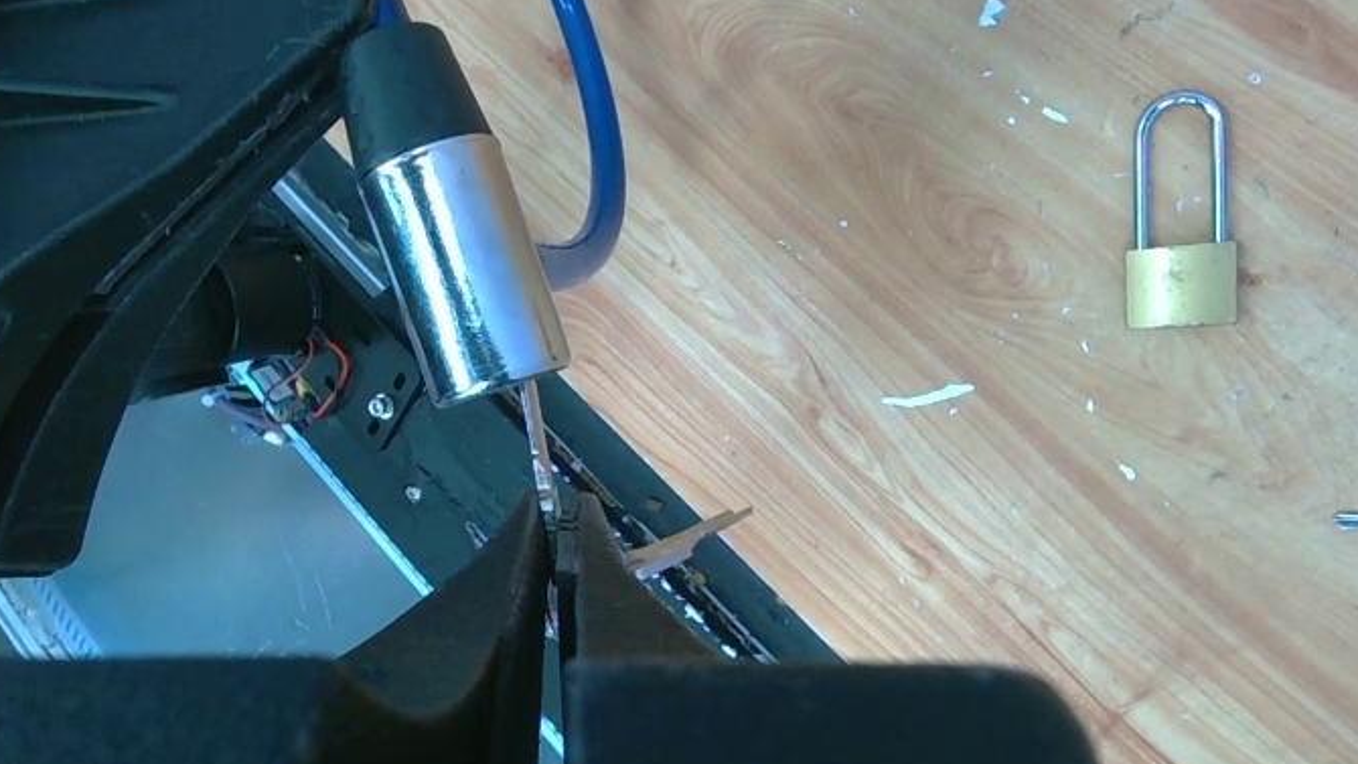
Operator: how far apart the chrome cylinder located at (487, 335) and the brass padlock located at (1180, 278)
Robot: 246 mm.
Operator: Let me know the depth of the chrome cylinder.
Robot: 133 mm.
Operator: How do the brass padlock and the chrome cylinder compare in size? Which is bigger?
Robot: The brass padlock.
Operator: Quick check: the chrome cylinder wider than 42 mm?
Robot: No.
